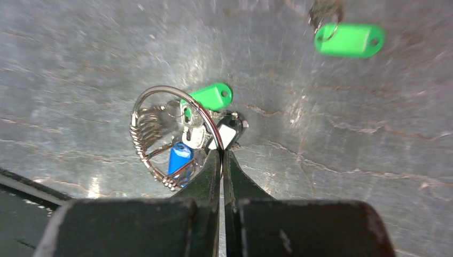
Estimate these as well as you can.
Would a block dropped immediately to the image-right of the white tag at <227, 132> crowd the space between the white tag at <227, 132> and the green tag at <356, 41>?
Yes
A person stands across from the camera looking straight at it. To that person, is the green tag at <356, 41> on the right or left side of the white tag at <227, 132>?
Left
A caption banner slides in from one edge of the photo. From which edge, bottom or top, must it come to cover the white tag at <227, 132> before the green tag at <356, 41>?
Bottom
